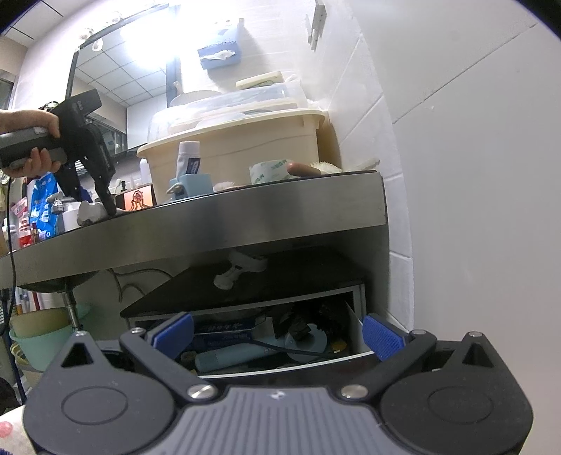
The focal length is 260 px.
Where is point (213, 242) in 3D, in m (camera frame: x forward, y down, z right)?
(0.258, -0.009, -0.067)

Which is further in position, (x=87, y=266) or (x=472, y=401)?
(x=87, y=266)

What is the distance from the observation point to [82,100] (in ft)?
0.68

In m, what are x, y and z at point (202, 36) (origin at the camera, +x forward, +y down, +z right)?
(0.676, -0.783, -0.283)

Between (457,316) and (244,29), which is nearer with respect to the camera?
(457,316)

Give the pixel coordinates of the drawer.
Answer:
[281,354]

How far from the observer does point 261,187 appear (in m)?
0.25

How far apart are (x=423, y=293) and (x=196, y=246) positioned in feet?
0.81

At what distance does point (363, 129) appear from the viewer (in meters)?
0.33

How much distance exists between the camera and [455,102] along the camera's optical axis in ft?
0.44

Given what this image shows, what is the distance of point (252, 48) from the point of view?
689 millimetres

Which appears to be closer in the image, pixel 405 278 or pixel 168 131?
pixel 405 278

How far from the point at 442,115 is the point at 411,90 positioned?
52 millimetres

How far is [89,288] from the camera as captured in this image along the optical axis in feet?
2.75

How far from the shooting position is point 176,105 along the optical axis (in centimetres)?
62.7

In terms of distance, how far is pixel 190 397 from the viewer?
5.4 cm

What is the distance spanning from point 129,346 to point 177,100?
2.528ft

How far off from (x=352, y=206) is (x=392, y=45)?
180mm
